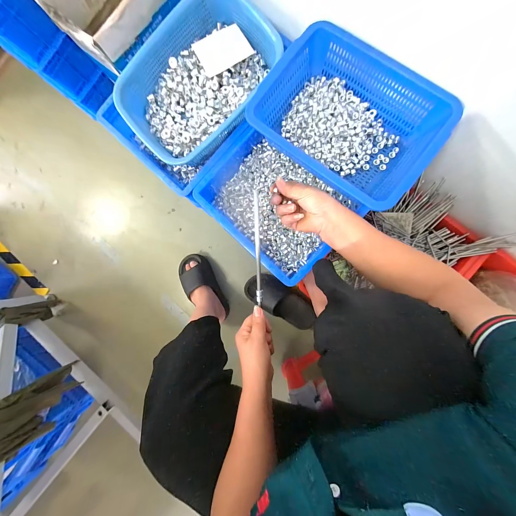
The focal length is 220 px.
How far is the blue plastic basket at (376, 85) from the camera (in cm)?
41.3
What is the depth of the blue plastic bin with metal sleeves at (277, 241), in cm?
49.6
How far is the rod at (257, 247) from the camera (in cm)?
36.6
